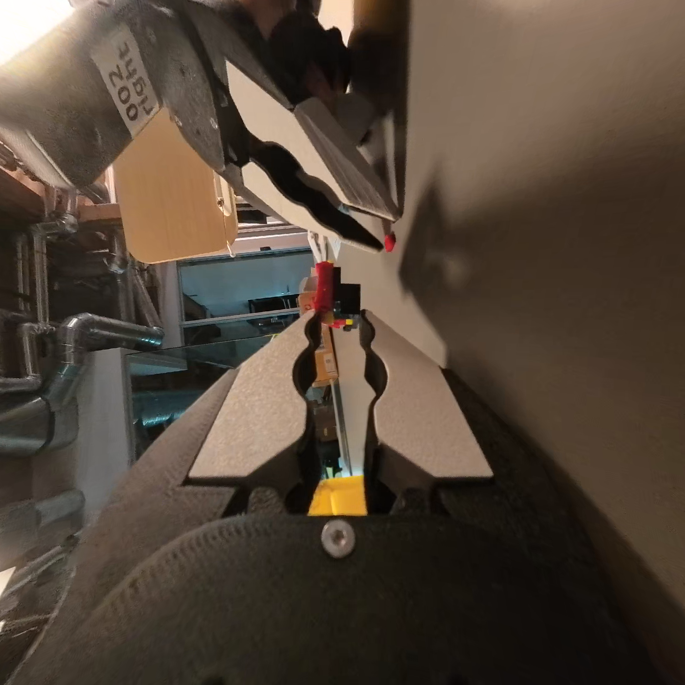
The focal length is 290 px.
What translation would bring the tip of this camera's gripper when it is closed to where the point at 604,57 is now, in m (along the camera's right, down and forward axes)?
(0.044, -0.033, -0.104)

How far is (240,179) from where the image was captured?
18.7cm

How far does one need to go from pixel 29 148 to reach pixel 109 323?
3303 mm

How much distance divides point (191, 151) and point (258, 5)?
1.590 ft

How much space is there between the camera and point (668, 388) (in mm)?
46

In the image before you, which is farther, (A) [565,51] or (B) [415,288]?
(B) [415,288]

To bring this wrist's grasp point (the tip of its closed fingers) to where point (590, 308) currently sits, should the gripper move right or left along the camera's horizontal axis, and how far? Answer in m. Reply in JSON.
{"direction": "right", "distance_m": 0.049}

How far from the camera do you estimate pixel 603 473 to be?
0.190 feet

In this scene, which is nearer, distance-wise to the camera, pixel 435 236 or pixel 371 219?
pixel 435 236

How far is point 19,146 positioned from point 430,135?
175 millimetres

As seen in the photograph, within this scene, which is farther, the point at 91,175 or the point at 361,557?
the point at 91,175

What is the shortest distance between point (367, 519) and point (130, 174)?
739mm

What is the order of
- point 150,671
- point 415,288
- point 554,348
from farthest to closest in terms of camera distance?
point 415,288 → point 554,348 → point 150,671

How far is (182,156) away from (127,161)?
0.374 ft

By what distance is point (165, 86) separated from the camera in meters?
0.165

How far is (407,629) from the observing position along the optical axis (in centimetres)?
4.1

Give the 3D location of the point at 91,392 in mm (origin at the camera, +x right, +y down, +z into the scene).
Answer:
(-2205, 443, 2521)

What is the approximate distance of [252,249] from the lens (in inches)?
162.41

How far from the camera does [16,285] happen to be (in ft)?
7.946

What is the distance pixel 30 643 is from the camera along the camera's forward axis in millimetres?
1791

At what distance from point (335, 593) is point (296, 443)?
1.24 inches

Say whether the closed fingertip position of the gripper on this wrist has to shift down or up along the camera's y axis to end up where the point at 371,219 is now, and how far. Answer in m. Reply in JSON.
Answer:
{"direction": "up", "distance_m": 0.063}

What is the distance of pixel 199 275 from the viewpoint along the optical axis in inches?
169.90

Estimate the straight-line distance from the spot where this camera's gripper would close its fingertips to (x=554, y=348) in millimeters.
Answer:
100

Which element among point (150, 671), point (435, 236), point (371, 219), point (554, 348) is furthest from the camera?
point (371, 219)

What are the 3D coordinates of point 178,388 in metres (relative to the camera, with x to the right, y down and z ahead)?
(-2.524, 0.713, 4.434)

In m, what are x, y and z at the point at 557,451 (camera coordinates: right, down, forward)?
(0.051, 0.026, 0.068)
